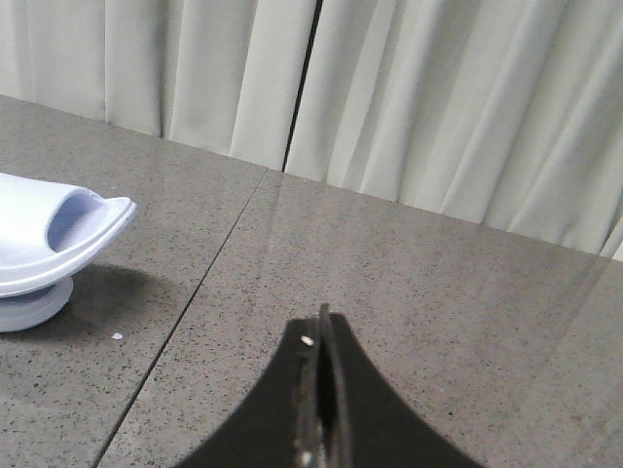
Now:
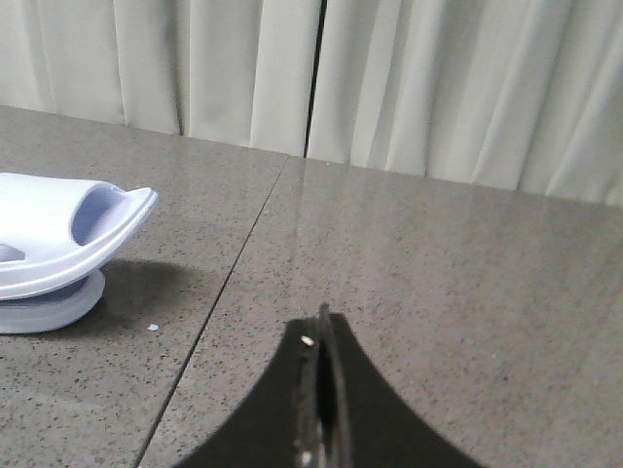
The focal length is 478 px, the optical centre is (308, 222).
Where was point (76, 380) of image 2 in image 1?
[35, 385]
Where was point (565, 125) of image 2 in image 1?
[531, 168]
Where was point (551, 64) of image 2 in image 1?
[524, 111]
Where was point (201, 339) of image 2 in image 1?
[164, 352]
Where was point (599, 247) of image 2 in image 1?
[551, 288]
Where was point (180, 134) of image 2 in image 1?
[160, 136]
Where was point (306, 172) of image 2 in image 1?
[282, 187]
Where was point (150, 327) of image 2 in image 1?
[114, 335]
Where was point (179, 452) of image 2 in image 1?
[133, 466]
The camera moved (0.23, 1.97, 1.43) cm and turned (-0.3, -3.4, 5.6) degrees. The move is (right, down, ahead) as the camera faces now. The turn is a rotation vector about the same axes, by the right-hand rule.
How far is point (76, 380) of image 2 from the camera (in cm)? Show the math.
In image 1: (35, 385)
Lens distortion: small
Corrected for the turn = (35, 385) rotated by (0.3, 3.4, -5.6) degrees = (88, 401)
Parallax in y = 401 - 380 = 21 px
Pixels from centre = 401 - 222 = 179 px
Depth = (focal length · move down - pixels from centre · move ahead) / parallax = (478 · 1.97 - 179 · 1.43) / 21 = (941.66 - 255.97) / 21 = 685.69 / 21 = 32.7 cm
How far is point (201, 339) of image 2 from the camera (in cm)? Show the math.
In image 1: (164, 352)
Lens distortion: small
Corrected for the turn = (164, 352) rotated by (0.3, 3.4, -5.6) degrees = (208, 359)
Parallax in y = 359 - 339 = 20 px
Pixels from centre = 359 - 222 = 137 px
Depth = (focal length · move down - pixels from centre · move ahead) / parallax = (478 · 1.97 - 137 · 1.43) / 20 = (941.66 - 195.91) / 20 = 745.75 / 20 = 37.3 cm
